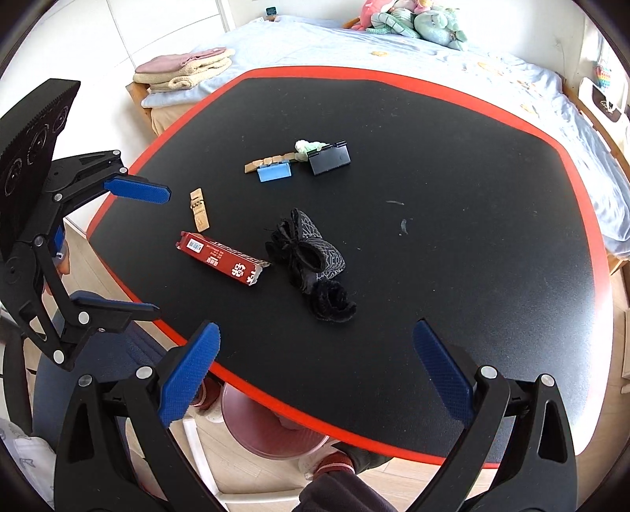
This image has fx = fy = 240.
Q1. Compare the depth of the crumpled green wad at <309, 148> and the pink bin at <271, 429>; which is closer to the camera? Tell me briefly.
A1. Should be the crumpled green wad.

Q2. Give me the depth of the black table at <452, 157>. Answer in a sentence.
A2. It's about 222 mm away.

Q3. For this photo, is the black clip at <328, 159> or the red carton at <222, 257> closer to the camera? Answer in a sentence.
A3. It's the red carton.

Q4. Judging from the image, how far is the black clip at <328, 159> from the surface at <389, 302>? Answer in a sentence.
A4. My estimate is 141 mm.

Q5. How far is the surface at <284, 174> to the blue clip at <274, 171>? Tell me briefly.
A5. Estimated: 11 mm.

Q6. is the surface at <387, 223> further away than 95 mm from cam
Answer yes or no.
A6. Yes

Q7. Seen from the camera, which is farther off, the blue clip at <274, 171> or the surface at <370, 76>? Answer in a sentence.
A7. The surface at <370, 76> is the farther one.

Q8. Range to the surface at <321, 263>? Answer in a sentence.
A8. I'd say 138 mm.

